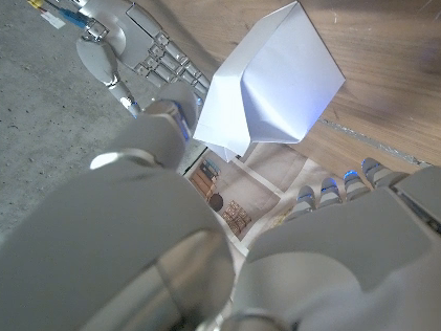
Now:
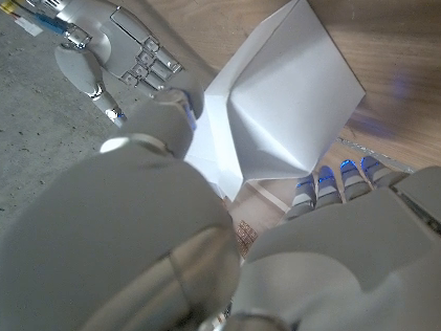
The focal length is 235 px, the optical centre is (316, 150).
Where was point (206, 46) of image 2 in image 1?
[206, 33]
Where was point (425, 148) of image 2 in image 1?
[392, 126]
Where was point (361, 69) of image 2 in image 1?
[343, 61]
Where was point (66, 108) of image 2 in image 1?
[56, 87]
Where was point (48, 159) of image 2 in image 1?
[37, 137]
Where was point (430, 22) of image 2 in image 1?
[387, 30]
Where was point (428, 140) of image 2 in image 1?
[394, 119]
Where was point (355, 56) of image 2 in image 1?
[338, 50]
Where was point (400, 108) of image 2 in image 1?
[372, 92]
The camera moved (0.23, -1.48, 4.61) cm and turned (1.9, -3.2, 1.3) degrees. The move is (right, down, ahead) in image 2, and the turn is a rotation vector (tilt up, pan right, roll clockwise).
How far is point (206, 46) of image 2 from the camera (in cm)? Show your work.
Same point in image 1: (206, 33)
Lens distortion: small, but non-square pixels can throw off triangulation
Estimated depth ≈ 34.6 cm
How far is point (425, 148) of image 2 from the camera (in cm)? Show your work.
Same point in image 1: (392, 126)
Lens distortion: small
Without the rotation = (392, 126) rotated by (-1.9, 3.2, -1.3) degrees = (406, 132)
Disparity in x = 406 - 425 = -19 px
Pixels from centre = 406 - 316 = 90 px
Depth = (focal length × move right - pixels from centre × move ahead) / disparity = (235 × 0.23 - 90 × 4.61) / (-19) = (54.05 - 414.9) / (-19) = -360.85 / (-19) = 19.0 cm
